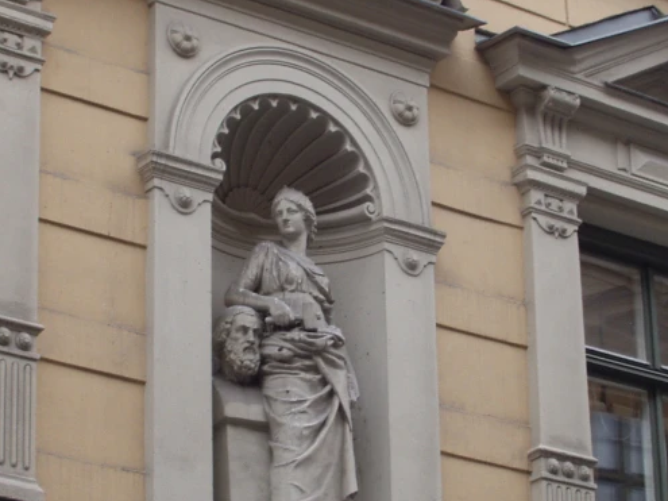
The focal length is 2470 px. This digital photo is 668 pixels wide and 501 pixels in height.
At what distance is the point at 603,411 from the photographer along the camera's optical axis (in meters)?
13.3

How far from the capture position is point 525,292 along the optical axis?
1285 centimetres

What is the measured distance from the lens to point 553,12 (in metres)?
13.9

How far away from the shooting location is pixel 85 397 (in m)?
11.0

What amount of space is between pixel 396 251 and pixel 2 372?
8.08 ft

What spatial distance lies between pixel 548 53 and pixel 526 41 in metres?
0.19

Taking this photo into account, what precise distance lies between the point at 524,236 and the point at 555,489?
141cm

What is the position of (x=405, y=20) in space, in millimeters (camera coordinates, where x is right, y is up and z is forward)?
(371, 1189, 12807)

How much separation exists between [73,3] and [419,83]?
2024 millimetres

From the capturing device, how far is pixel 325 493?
11377 millimetres

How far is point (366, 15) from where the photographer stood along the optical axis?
41.5 feet

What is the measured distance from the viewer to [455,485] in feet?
39.6

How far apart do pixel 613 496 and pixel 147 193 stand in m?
3.20

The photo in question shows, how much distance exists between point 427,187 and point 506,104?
93 cm

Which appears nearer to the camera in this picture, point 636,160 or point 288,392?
point 288,392

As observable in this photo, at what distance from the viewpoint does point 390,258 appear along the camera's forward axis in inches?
484

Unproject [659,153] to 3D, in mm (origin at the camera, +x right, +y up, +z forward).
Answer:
(1809, 540, 13760)

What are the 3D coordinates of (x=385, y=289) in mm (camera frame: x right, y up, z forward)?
(254, -194, 12200)

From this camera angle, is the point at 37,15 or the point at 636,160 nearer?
the point at 37,15

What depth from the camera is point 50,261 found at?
11.1m
